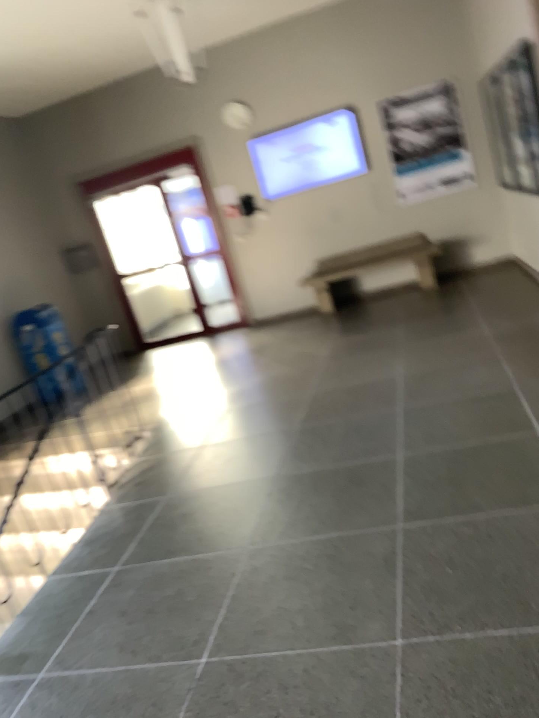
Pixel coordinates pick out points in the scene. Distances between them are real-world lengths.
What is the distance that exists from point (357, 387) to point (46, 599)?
2435 millimetres

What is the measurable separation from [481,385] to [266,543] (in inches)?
70.8

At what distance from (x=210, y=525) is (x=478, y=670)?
1.59 m

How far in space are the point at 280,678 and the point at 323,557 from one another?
2.03ft

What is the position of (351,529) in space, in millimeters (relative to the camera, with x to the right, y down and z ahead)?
(356, 739, 2642)

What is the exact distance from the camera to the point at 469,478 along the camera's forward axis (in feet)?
9.04

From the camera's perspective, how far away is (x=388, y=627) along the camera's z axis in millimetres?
2011

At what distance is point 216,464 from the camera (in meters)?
3.82

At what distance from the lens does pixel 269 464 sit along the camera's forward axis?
3.58 meters

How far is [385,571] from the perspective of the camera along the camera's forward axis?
2293mm

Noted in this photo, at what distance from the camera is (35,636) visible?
2594mm

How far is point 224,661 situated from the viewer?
2.09 metres

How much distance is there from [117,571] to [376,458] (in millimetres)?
1418

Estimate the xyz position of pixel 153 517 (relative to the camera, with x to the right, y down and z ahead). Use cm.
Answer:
(-64, 88, 336)

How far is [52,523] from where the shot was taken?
15.2 ft

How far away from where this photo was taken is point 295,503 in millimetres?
3017

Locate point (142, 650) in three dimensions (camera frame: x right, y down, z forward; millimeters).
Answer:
(-475, 1094, 2286)

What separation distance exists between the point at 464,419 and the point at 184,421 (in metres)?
2.24
